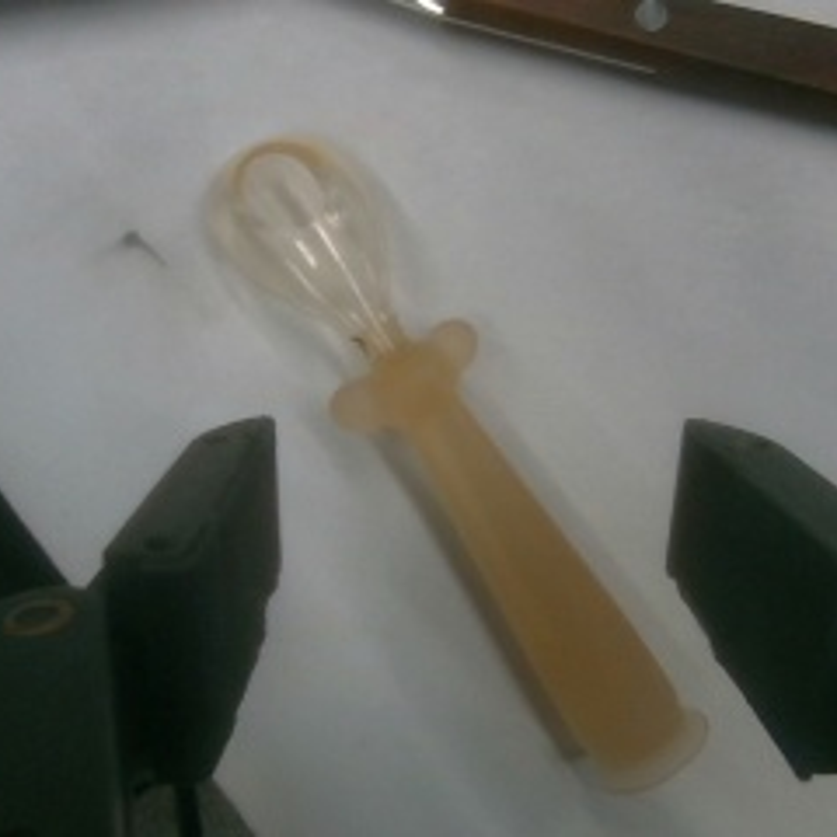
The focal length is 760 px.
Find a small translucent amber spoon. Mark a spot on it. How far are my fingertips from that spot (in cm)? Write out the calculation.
Where the fingertips would meet: pixel (466, 477), depth ≈ 11.2 cm
Small translucent amber spoon: pixel (298, 228), depth ≈ 14.1 cm
Ahead = object depth - fingertip depth = 14.1 - 11.2 = 2.9 cm
Right of the fingertips ≈ -2.9 cm
Down from the fingertips ≈ -4.4 cm
Distance = √(ahead² + right² + down²) = √(2.9² + (-2.9)² + (-4.4)²) = 6.0 cm
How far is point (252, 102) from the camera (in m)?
0.143
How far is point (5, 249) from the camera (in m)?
0.139
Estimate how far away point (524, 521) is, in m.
0.135
